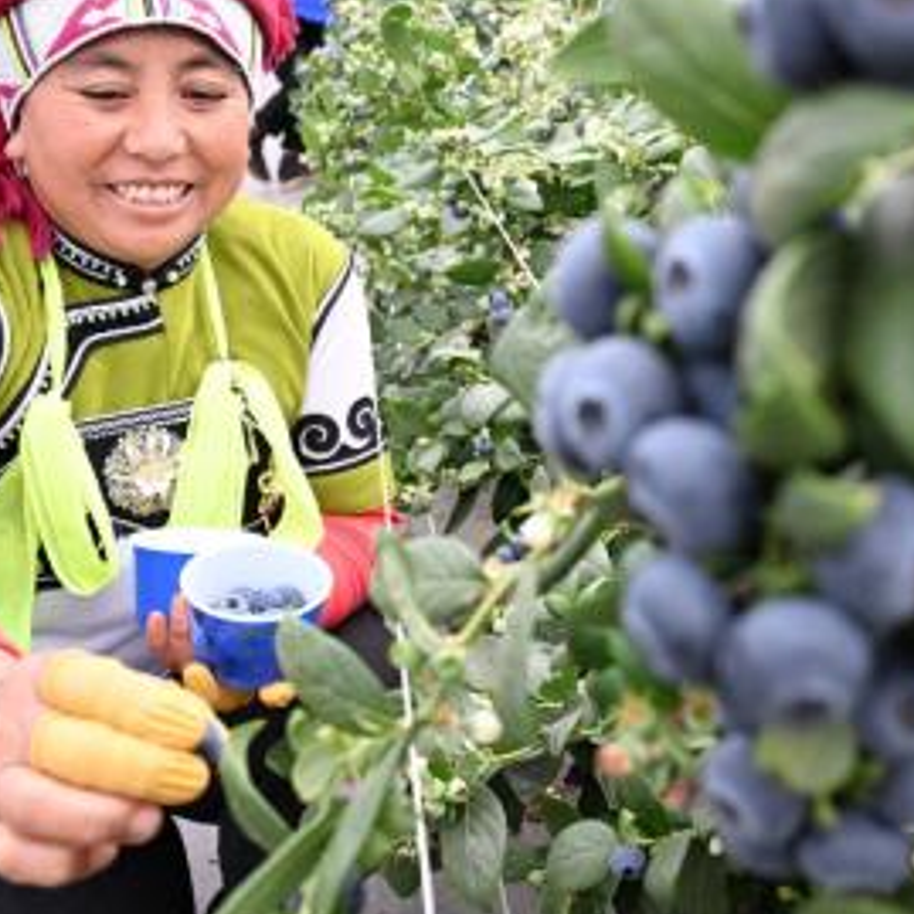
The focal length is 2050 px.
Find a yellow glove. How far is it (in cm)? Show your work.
Location: (124, 732)
Endpoints: (39, 698), (208, 766)
Size in the image = sqrt((208 - 39)**2 + (766 - 698)**2) = 182 px
True size ~ 8.3 cm
Distance = focal length * true size / size in the image = 2050 * 8.3 / 182 = 93.5 cm
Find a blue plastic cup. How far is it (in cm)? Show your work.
Location: (242, 626)
Endpoints: (205, 664), (293, 545)
Size in the image = sqrt((293 - 205)**2 + (664 - 545)**2) = 148 px
True size ~ 8.5 cm
Distance = focal length * true size / size in the image = 2050 * 8.5 / 148 = 117.7 cm
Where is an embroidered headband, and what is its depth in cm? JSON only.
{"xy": [107, 15], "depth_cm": 125.2}
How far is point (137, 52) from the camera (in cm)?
127.6
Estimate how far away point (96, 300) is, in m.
1.348
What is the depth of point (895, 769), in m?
0.581
